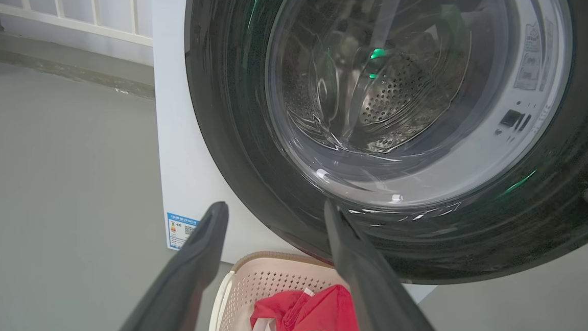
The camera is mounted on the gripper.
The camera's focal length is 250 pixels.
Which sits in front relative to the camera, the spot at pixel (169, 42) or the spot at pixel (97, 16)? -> The spot at pixel (169, 42).
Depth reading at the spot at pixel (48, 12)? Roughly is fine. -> Approx. 0.96 m.
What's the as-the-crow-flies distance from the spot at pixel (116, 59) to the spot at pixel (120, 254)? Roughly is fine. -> Approx. 0.97 m.
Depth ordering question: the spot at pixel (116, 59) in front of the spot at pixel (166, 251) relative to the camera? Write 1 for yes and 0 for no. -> 0
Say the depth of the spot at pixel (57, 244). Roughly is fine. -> Approx. 0.47 m.
